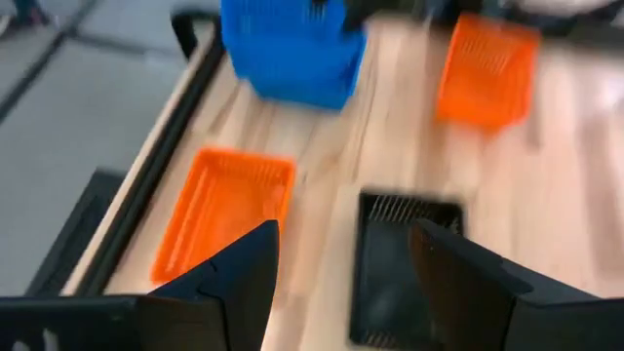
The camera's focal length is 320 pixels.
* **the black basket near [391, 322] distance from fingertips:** 269mm
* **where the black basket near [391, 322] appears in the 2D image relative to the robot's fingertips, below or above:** below
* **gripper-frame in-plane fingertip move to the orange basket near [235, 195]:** 110mm left, 99mm down
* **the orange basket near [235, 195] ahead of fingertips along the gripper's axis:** 267mm
